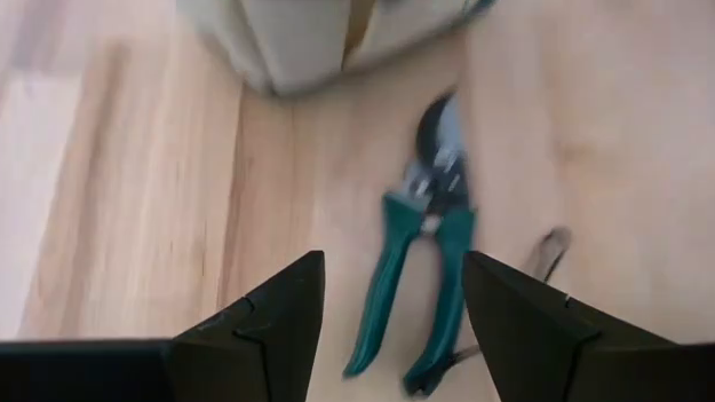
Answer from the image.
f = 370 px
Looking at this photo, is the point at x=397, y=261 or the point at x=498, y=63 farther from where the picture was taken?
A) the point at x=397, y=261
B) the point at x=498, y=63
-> B) the point at x=498, y=63
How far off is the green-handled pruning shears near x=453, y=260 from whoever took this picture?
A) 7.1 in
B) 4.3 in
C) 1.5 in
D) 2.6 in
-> A) 7.1 in
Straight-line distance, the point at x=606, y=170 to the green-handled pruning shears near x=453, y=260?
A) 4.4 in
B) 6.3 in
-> A) 4.4 in
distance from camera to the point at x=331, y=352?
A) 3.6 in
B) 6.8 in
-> B) 6.8 in
